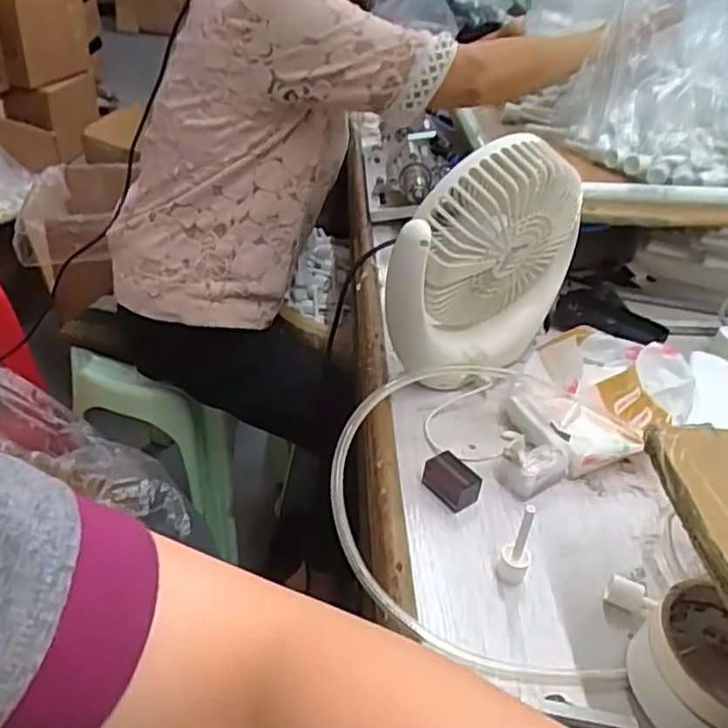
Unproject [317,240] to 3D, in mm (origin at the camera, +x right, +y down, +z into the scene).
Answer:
(-77, -204, 1125)

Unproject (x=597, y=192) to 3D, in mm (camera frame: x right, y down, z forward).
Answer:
(235, -173, 683)

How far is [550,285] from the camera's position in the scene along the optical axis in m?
0.640

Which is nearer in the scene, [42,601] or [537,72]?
[42,601]

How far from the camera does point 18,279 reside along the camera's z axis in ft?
4.713

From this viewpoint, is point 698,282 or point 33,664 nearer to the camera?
point 33,664

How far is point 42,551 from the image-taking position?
0.547ft

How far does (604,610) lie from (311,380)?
0.542m

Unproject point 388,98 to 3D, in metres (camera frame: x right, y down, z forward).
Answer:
(0.028, -0.301, 0.771)

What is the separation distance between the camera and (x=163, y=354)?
0.963 metres

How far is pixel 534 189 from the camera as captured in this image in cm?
50.9

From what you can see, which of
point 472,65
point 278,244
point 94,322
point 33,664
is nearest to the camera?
point 33,664

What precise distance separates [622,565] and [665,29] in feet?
2.095

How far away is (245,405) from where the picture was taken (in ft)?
3.142

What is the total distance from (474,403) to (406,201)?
0.364 m

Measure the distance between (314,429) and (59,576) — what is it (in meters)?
0.778

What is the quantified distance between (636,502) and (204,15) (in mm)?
706

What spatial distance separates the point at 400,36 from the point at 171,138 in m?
0.295

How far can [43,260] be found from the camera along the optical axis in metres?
1.404

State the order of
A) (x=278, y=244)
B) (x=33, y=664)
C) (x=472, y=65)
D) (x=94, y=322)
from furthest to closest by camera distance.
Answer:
(x=94, y=322) > (x=278, y=244) > (x=472, y=65) > (x=33, y=664)

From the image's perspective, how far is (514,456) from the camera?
0.514m

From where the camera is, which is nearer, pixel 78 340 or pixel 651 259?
pixel 651 259

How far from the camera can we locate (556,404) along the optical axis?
1.778 ft
